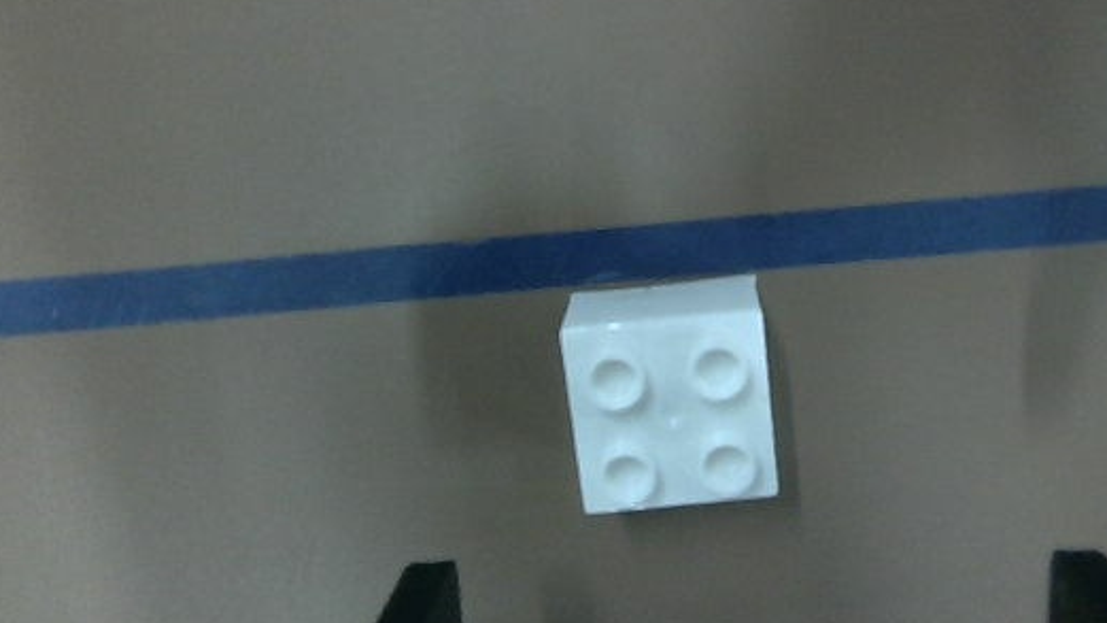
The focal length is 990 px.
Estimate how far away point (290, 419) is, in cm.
17.9
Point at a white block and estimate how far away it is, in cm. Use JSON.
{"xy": [668, 366], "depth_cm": 15.6}
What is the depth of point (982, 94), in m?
0.167
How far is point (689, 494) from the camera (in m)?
0.160
